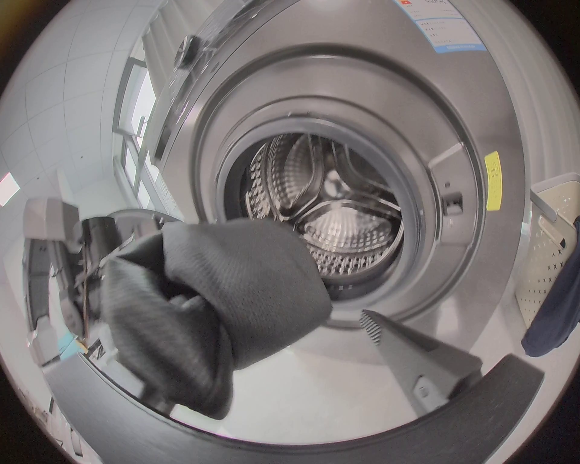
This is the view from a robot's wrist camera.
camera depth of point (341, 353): 37 centimeters
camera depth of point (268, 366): 49 centimeters
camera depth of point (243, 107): 16 centimeters
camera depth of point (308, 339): 40 centimeters
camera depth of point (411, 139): 11 centimeters
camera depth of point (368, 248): 49 centimeters
